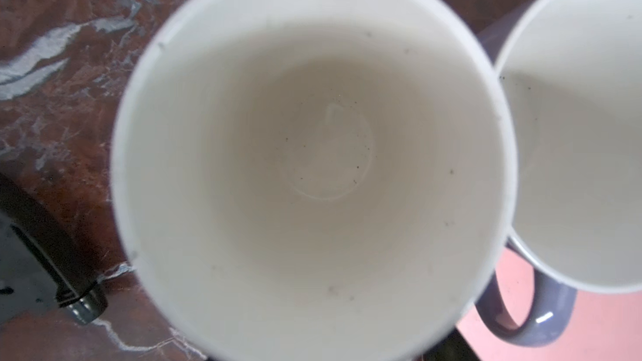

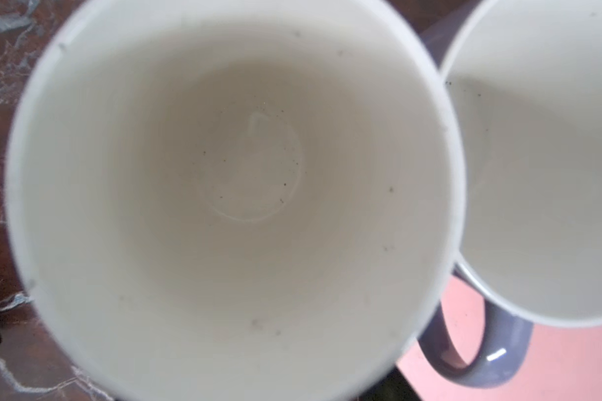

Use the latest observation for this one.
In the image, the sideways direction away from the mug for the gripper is left.
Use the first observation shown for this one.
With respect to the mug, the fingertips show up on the left side of the frame.
